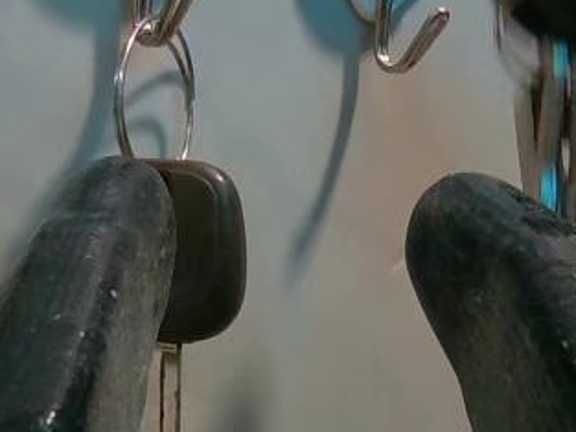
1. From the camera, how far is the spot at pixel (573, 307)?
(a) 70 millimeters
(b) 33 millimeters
a
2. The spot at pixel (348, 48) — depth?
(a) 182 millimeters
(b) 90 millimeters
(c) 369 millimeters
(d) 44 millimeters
a
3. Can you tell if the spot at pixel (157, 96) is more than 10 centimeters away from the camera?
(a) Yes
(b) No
a
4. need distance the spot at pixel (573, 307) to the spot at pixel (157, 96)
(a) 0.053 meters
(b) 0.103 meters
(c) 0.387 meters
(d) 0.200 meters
b
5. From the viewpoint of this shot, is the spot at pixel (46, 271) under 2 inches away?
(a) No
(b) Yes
a
